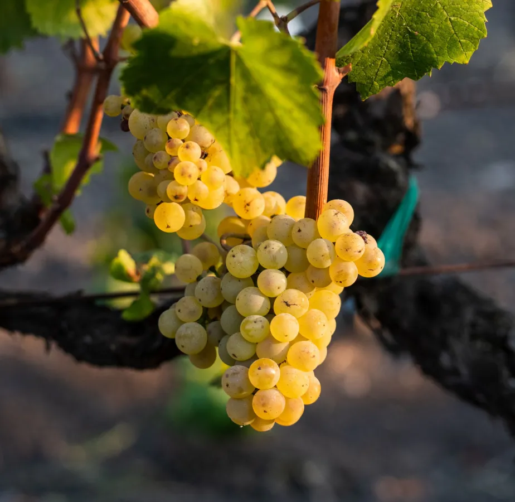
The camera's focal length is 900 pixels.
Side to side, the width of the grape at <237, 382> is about 0.5 in.
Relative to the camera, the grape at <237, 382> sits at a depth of 13.4 in.
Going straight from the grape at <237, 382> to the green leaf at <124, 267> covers 7.1 in.
